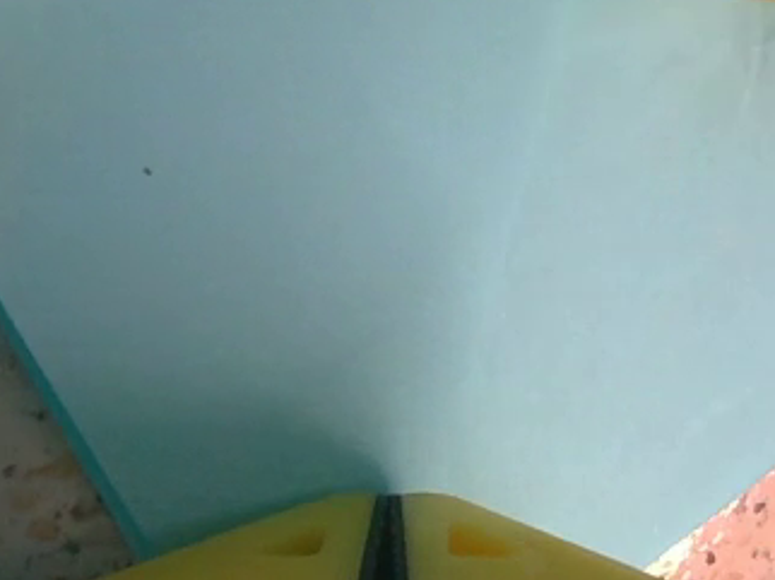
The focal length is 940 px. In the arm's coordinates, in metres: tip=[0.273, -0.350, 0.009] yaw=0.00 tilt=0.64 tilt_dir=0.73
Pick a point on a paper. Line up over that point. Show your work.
Paper: pixel (362, 184)
Spot straight below the gripper: (377, 533)
Error right in the picture: about -0.003 m
Error up in the picture: about 0.035 m
Picture right, in the arm's axes = (cos(yaw), sin(yaw)) = (cos(0.00), sin(0.00)) = (1.000, 0.000)
Picture up, in the arm's axes = (-sin(yaw), cos(yaw)) = (0.000, 1.000)
Move = error right * picture right + error up * picture up = -0.003 * (1.000, 0.000) + 0.035 * (0.000, 1.000) = (-0.003, 0.035) m
Goal = tip + move = (0.273, -0.350) + (-0.003, 0.035) = (0.270, -0.315) m
Length of the move = sqrt((-0.003)^2 + 0.035^2) = 0.035 m
Already lined up (within 0.02 m)? 0.035 >= 0.02, so no
